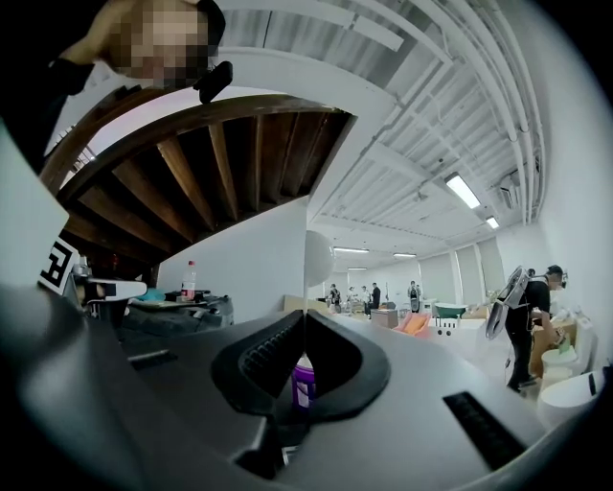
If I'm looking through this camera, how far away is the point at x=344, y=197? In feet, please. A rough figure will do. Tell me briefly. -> 7 feet.
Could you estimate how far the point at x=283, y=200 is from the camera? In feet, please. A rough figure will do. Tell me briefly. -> Close to 6 feet.
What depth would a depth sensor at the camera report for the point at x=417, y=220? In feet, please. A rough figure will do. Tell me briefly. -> Roughly 9 feet from the viewpoint.
